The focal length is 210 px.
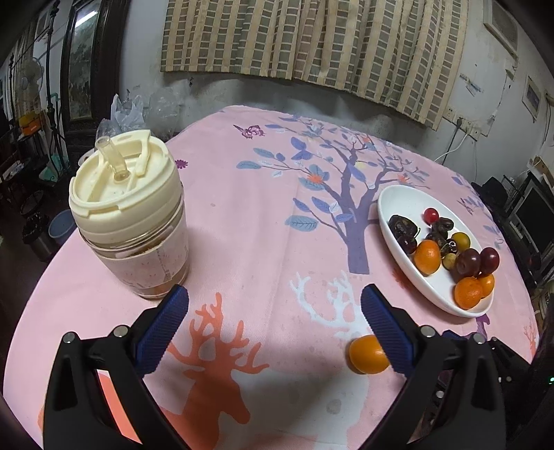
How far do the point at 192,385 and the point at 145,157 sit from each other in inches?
6.25

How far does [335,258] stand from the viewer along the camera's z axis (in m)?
0.225

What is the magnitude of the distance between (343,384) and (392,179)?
1.283ft

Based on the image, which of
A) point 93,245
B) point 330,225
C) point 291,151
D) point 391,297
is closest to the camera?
point 93,245

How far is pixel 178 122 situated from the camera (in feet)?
3.401

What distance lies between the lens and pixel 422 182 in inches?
16.99

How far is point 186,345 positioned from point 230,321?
4.2cm

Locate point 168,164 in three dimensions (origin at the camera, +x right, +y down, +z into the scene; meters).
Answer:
(-0.062, -0.037, 0.110)

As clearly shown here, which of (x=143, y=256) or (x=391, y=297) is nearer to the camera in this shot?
(x=143, y=256)

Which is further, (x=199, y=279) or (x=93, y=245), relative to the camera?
(x=199, y=279)

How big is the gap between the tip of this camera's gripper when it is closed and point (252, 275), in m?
0.066

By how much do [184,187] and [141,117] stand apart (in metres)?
0.899

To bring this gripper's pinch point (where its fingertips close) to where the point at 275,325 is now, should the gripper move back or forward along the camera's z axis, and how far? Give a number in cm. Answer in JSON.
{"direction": "forward", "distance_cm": 3.2}

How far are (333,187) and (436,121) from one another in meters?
0.873

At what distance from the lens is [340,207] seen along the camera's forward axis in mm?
287

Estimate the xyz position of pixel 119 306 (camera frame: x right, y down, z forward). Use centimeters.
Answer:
(-13.8, 7.0, 14.4)

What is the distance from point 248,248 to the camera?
213mm

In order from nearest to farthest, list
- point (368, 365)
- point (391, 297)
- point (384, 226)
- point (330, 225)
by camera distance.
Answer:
point (368, 365), point (391, 297), point (384, 226), point (330, 225)

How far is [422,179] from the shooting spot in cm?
45.1

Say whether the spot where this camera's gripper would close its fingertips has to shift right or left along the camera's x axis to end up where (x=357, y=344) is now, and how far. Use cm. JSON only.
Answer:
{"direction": "right", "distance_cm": 6.7}

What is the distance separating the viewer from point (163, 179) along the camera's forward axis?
10.4cm

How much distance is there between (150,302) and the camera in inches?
6.26

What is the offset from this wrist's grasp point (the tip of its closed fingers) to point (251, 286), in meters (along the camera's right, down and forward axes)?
(-0.020, 0.017, 0.053)

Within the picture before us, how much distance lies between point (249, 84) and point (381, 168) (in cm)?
81.7

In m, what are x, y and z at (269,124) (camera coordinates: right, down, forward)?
(-0.012, -0.246, 0.466)

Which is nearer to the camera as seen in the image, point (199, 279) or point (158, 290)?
point (158, 290)

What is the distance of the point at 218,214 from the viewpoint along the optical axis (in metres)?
0.239
